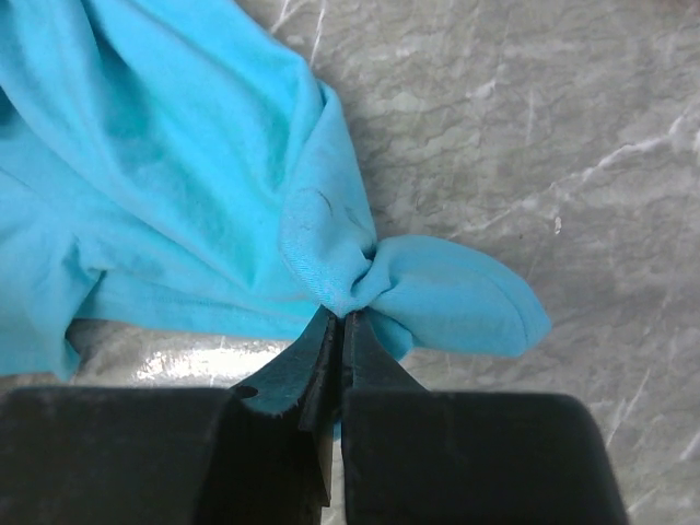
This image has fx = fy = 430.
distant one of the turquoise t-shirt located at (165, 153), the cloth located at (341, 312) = The turquoise t-shirt.
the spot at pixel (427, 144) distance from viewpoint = 234 mm.
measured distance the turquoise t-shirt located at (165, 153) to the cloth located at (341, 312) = 144 mm.
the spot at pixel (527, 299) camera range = 190 mm.
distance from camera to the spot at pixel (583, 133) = 233 mm.
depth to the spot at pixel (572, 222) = 237 mm.
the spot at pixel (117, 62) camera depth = 219 mm.
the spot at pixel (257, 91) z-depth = 214 mm.
